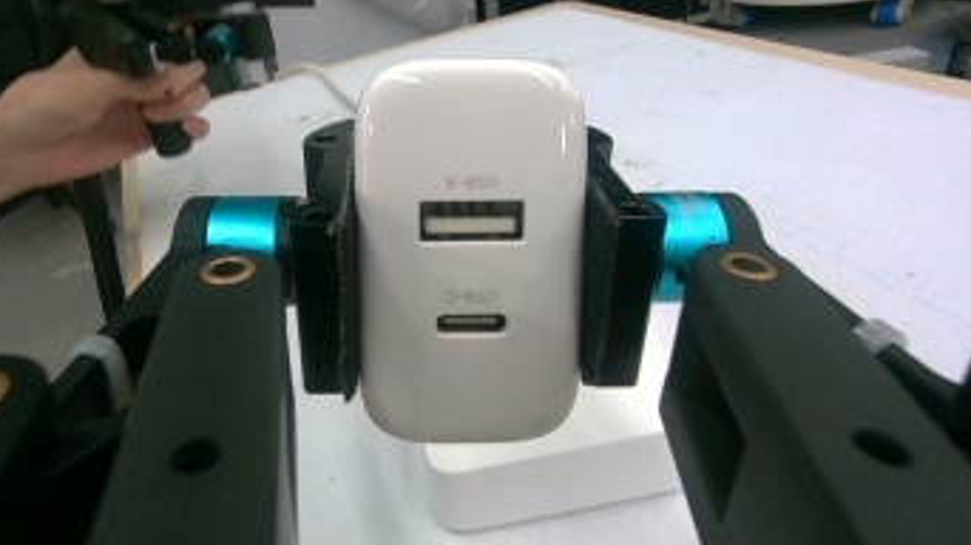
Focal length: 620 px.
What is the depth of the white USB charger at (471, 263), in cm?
9.6
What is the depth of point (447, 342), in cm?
9.6
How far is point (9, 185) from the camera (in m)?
0.364
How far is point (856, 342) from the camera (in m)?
0.064
